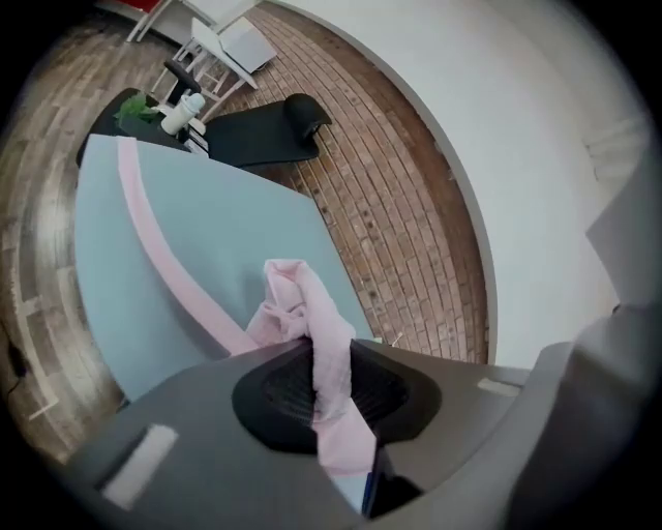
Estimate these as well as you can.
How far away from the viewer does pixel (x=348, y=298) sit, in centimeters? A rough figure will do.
That's 70 cm.
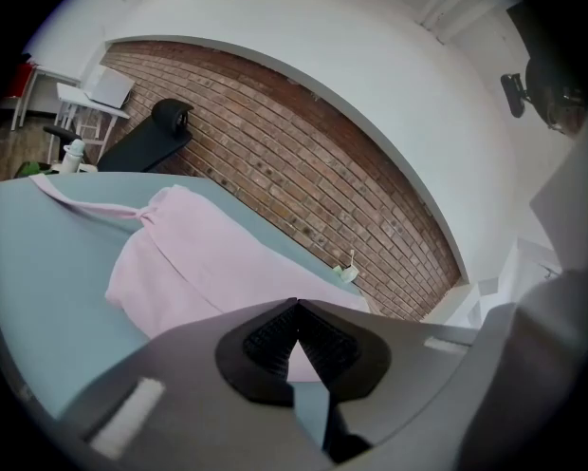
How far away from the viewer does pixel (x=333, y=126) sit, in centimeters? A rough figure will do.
That's 60 cm.
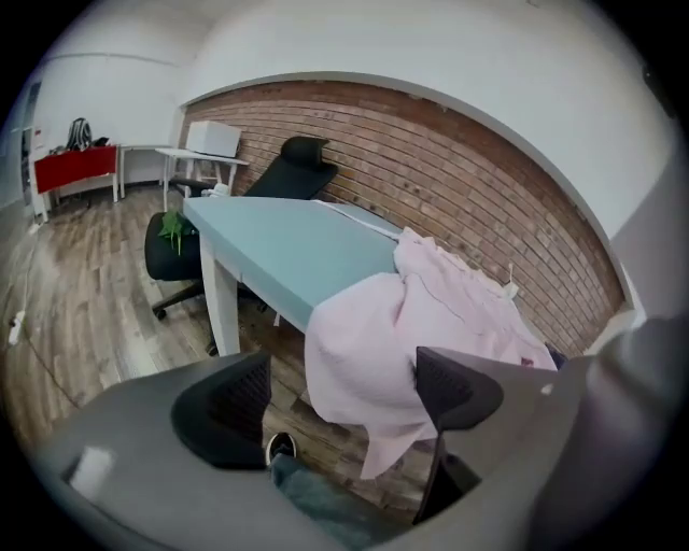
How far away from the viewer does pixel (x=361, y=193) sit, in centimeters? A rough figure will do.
That's 83 cm.
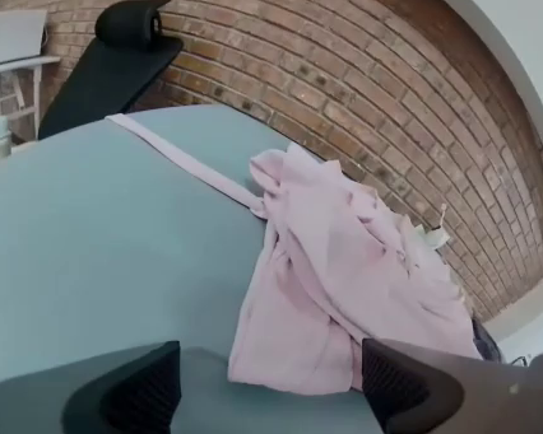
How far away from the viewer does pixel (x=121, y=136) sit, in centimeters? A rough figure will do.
That's 22 cm.
